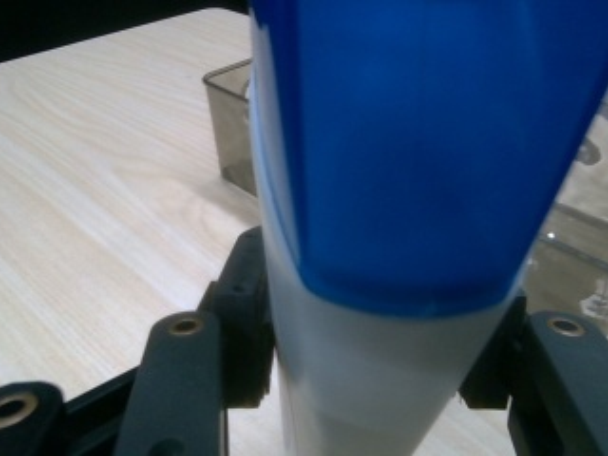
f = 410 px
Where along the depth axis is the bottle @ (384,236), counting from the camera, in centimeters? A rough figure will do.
Roughly 5 cm.
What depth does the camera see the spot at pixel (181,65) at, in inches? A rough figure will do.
Roughly 19 in.
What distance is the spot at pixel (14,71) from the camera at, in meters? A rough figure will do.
Roughly 0.46 m.
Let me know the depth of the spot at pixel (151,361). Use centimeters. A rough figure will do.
Roughly 6 cm.
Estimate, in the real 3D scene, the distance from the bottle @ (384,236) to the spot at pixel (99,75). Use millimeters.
Roughly 497 mm.
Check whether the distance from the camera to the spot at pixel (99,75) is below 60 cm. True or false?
True.
